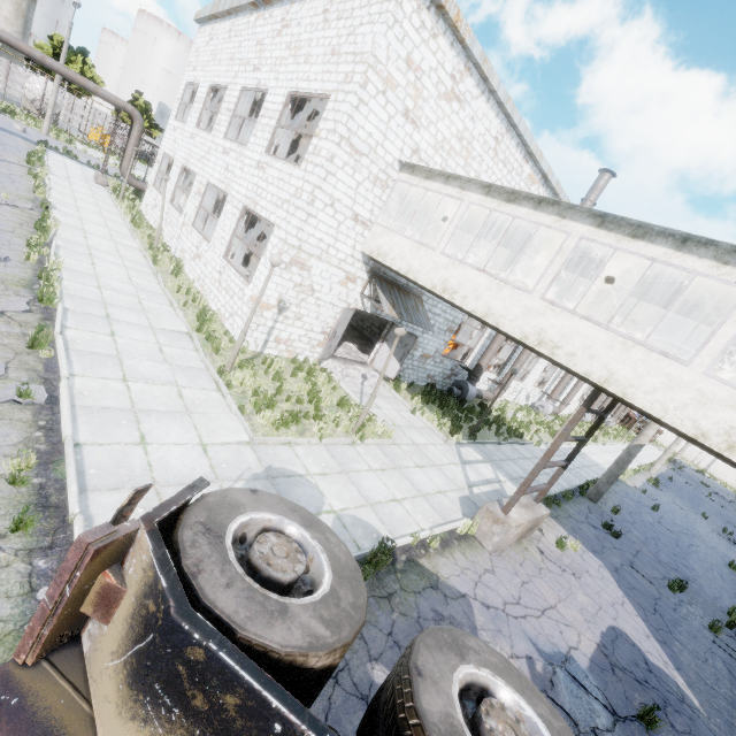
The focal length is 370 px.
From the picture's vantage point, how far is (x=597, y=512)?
48.9 feet

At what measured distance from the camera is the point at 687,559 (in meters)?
15.5

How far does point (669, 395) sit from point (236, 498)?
7435 millimetres

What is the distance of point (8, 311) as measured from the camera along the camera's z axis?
765 cm

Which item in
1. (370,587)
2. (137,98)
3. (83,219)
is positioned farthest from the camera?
(137,98)

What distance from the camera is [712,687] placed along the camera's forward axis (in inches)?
324

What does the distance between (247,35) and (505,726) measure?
21930 millimetres

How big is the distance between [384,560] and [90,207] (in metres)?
21.4

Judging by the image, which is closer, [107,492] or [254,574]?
[254,574]

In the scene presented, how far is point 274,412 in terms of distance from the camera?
9359 mm

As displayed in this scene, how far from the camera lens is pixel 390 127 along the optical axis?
11.0m

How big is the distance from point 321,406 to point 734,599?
17.4 metres

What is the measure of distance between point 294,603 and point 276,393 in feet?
28.3

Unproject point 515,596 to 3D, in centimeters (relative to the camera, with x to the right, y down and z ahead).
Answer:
(307, 473, 763)

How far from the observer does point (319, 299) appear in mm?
12742

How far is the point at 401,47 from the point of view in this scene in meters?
9.96

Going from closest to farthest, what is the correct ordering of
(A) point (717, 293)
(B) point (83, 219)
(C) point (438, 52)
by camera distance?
(A) point (717, 293) < (C) point (438, 52) < (B) point (83, 219)

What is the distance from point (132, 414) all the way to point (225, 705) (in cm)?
655

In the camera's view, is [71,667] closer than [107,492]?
Yes

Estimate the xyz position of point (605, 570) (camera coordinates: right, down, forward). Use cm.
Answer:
(693, 592, 1074)

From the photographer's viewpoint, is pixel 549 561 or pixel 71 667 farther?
pixel 549 561

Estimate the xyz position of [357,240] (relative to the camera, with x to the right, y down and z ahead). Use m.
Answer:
(-0.37, -4.28, 12.38)

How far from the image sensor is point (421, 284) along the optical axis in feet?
34.9
